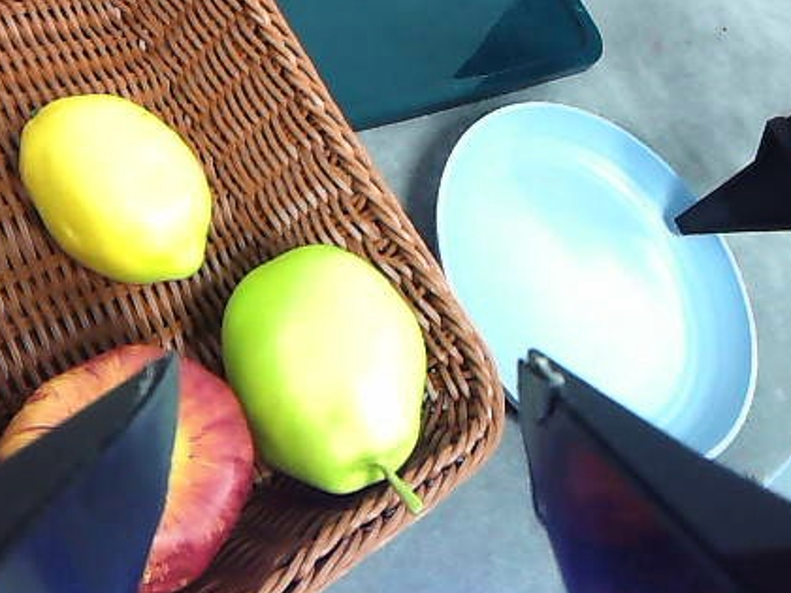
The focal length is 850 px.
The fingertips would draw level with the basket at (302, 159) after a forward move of 223 mm.
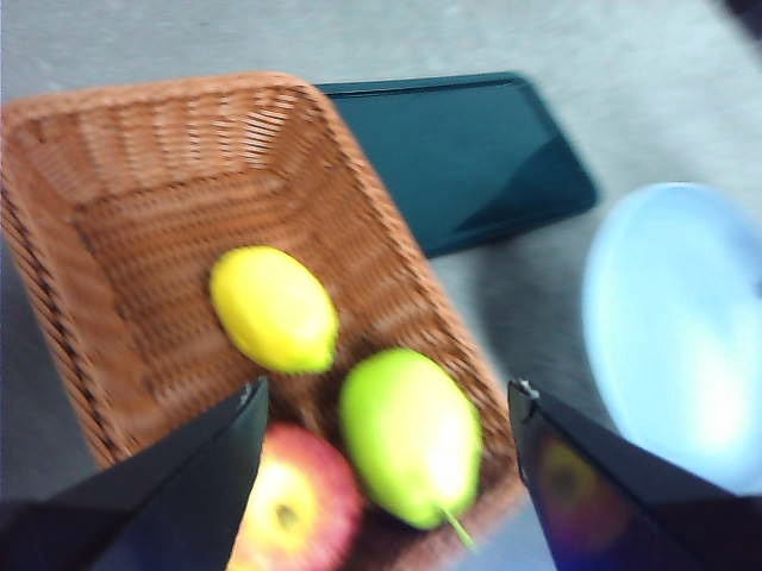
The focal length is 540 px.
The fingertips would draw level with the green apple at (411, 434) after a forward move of 105 mm.
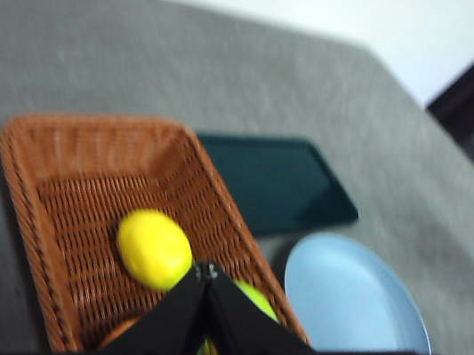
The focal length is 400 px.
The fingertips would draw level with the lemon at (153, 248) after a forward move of 178 mm.
